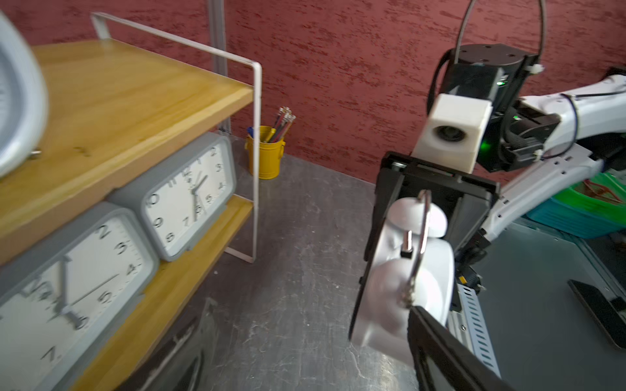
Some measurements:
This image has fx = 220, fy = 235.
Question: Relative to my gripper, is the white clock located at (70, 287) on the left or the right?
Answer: left

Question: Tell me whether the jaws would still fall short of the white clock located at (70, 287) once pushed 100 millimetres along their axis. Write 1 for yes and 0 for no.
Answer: 0

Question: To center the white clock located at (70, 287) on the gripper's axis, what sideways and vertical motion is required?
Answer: 189 millimetres left, then 51 millimetres down

